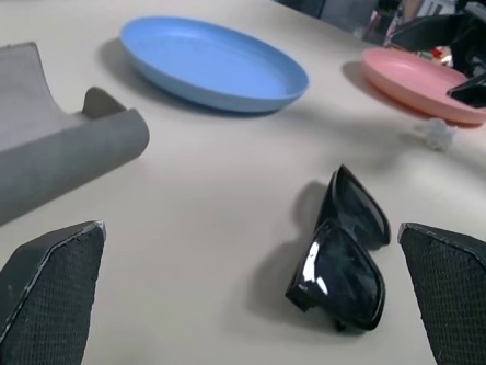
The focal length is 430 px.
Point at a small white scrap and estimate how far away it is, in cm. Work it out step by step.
Pixel: (437, 132)
Endpoints: (420, 124), (451, 143)
Span in the image = √((451 − 420)² + (143 − 124)²) = 36 px
Real span ≈ 3.6 cm
Distance = focal length × real span ÷ span in the image = 430 × 3.6 ÷ 36 = 43.0 cm
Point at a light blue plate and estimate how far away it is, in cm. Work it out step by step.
Pixel: (216, 66)
Endpoints: (121, 38), (302, 93)
Span in the image = √((302 − 121)² + (93 − 38)²) = 189 px
Real span ≈ 18.6 cm
Distance = focal length × real span ÷ span in the image = 430 × 18.6 ÷ 189 = 42.3 cm
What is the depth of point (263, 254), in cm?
24.8
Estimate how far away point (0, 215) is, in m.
0.208
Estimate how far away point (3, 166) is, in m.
0.204
